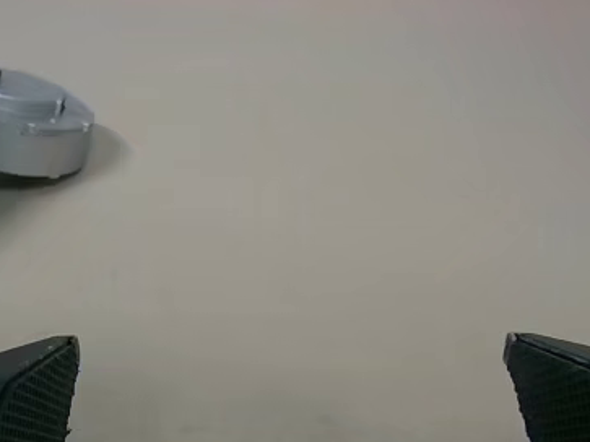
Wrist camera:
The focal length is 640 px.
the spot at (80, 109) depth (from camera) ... 31.1 cm.
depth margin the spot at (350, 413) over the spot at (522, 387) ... 8.4 cm.
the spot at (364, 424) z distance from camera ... 18.2 cm.
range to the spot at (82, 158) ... 30.9 cm.
